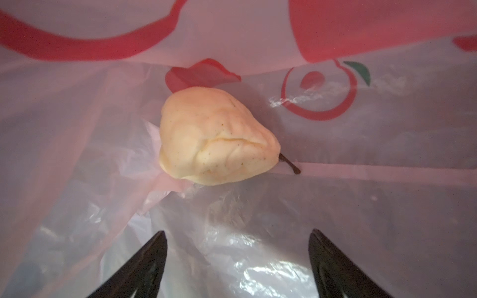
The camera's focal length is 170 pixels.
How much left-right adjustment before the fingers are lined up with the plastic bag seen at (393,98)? 10.8 centimeters right
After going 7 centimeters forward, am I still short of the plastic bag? no
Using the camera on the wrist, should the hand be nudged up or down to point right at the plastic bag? up
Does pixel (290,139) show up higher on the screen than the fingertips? yes
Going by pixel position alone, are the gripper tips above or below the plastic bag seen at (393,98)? below
